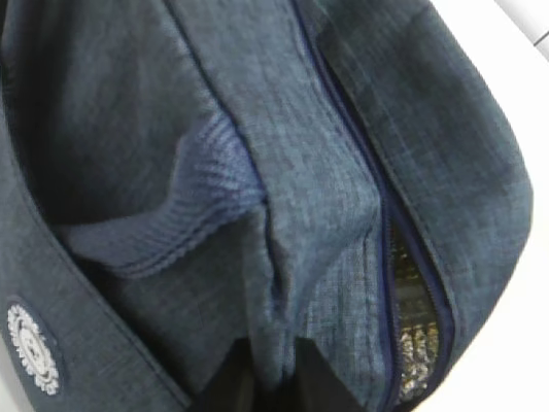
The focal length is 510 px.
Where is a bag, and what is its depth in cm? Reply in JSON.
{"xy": [187, 177], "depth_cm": 9.7}
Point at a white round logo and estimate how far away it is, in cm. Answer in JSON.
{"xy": [28, 339], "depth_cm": 16.8}
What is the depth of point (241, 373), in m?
0.10
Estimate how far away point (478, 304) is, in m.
0.15
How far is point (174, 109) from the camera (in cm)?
11.0
